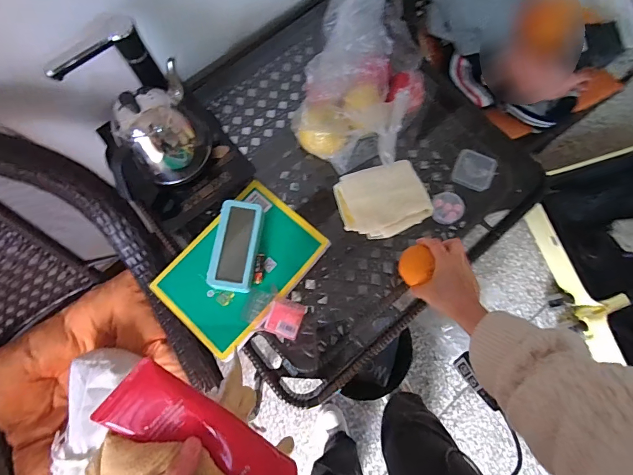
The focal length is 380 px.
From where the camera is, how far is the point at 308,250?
0.660 m

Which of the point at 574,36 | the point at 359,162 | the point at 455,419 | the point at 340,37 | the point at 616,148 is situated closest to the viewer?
the point at 340,37

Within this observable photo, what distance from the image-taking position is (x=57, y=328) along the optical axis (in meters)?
0.843

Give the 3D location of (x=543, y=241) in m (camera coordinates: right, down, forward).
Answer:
(0.761, 0.009, 1.278)

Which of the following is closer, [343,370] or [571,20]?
[343,370]

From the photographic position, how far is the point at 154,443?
0.960 ft

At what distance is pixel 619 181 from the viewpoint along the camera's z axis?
1.338 m

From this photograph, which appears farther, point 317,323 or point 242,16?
point 242,16

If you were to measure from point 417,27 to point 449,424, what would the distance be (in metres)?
1.182

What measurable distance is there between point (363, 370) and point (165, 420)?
79.9cm

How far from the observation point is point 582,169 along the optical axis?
133.4cm

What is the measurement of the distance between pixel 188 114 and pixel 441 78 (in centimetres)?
73.7

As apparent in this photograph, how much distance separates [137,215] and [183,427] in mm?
522

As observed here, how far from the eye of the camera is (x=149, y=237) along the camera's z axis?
73.7 cm

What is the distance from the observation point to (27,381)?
2.702ft

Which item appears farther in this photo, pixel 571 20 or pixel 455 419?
pixel 455 419

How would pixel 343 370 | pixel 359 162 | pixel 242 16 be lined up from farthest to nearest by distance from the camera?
pixel 242 16 → pixel 359 162 → pixel 343 370

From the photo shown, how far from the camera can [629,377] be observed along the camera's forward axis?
321 mm

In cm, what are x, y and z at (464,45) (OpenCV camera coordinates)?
(38.3, -49.8, 95.1)

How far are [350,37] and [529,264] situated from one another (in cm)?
112.0

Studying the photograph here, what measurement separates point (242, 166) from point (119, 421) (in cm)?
49.3

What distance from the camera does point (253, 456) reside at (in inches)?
12.62

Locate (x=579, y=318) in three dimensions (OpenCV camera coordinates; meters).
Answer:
(0.849, 0.259, 1.244)
